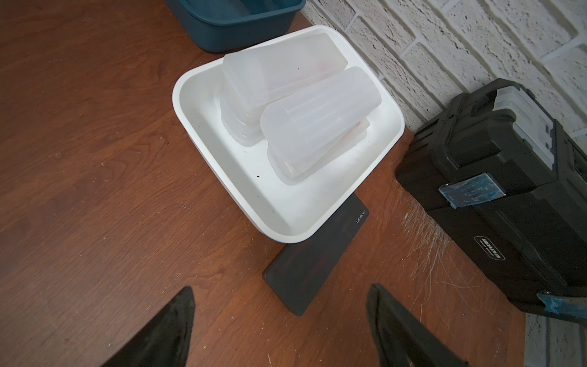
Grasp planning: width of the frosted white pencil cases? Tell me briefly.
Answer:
About 7.7cm, judging by the image.
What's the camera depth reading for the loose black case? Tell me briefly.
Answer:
29.0cm or so.
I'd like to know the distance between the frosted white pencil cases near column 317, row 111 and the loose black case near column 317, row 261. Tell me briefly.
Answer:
About 19.6cm.
